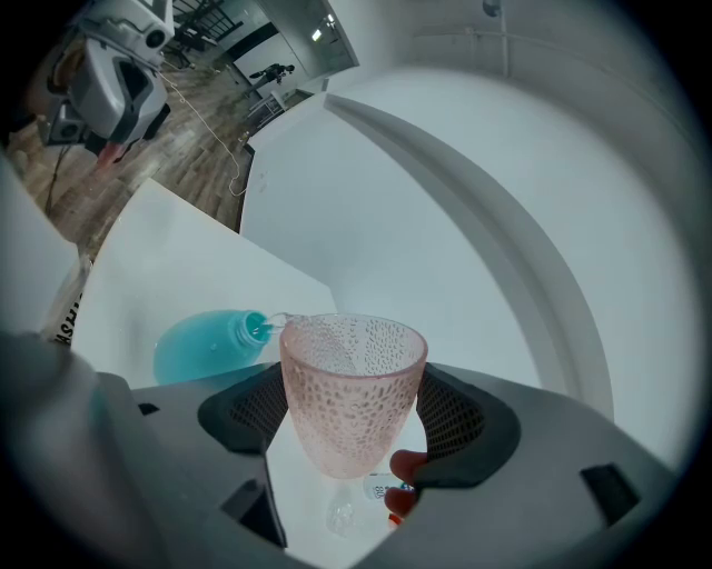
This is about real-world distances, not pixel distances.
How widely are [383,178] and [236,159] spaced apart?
2235 millimetres

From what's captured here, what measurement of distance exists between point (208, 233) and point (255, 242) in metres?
1.00

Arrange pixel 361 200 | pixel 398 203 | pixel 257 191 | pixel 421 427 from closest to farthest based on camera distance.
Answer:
pixel 421 427
pixel 398 203
pixel 361 200
pixel 257 191

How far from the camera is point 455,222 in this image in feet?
1.99

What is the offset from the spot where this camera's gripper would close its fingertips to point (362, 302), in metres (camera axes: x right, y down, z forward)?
(0.043, 0.032, 0.543)

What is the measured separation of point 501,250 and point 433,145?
1.968 feet

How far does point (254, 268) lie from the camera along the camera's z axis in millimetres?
319

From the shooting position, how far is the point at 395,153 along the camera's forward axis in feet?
2.88

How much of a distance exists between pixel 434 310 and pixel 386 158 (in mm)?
931

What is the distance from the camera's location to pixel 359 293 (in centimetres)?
66.6

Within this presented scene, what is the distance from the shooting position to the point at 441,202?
0.66 metres

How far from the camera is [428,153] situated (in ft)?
2.40

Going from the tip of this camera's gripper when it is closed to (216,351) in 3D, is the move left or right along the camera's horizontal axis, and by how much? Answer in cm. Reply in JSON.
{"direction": "left", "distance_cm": 8.5}

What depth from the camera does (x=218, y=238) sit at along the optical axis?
255 millimetres

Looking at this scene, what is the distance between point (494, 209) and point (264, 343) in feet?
2.63

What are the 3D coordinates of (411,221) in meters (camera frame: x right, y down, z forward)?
(0.253, -0.259, 0.686)

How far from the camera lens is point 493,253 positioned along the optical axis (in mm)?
510

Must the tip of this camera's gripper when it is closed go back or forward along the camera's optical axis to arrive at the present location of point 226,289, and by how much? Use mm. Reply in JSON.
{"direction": "forward", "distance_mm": 128}

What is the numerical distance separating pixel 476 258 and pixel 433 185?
425 millimetres

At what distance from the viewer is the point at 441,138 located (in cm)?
58.2

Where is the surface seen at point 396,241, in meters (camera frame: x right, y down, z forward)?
(0.184, -0.166, 0.681)

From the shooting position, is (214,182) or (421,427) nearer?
(421,427)

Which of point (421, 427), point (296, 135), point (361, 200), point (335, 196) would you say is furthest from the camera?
point (296, 135)

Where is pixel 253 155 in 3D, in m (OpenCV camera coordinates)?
(-1.612, -2.046, 2.099)

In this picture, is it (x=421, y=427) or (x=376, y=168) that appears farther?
(x=376, y=168)

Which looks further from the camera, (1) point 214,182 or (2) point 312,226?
(1) point 214,182

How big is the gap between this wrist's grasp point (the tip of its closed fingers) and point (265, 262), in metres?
0.34
